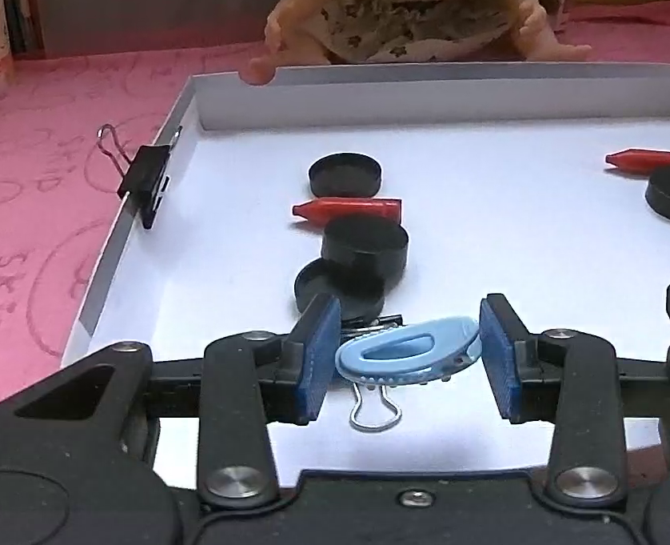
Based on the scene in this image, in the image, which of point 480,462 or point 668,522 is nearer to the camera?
point 668,522

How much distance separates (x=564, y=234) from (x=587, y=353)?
0.538 feet

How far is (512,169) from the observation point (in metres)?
0.281

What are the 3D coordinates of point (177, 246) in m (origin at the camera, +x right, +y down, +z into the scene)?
(-0.068, -0.009, 0.249)

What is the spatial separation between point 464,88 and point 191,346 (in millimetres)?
198

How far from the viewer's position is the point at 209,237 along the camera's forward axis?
0.255 metres

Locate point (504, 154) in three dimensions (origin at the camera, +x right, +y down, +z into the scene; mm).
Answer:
(86, -59, 290)

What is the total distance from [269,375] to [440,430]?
9.7 cm

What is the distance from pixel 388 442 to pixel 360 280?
2.54 inches

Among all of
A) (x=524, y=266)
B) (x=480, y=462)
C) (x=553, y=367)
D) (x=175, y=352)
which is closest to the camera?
(x=553, y=367)

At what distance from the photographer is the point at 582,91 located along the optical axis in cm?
30.2

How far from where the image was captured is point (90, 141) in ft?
1.079

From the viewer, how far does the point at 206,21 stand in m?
0.427

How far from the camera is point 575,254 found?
23.6 centimetres

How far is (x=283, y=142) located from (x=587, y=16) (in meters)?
0.297

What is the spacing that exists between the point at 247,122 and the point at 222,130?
0.049 feet

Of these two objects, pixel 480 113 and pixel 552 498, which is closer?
pixel 552 498

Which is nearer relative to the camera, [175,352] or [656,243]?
[175,352]

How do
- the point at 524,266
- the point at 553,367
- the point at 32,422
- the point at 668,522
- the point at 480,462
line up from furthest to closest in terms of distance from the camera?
the point at 524,266, the point at 480,462, the point at 553,367, the point at 32,422, the point at 668,522

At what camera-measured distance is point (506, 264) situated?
0.236 meters

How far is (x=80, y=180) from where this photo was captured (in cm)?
30.0

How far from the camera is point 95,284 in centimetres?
19.5

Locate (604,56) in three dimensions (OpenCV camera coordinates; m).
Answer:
(0.194, -0.153, 0.380)
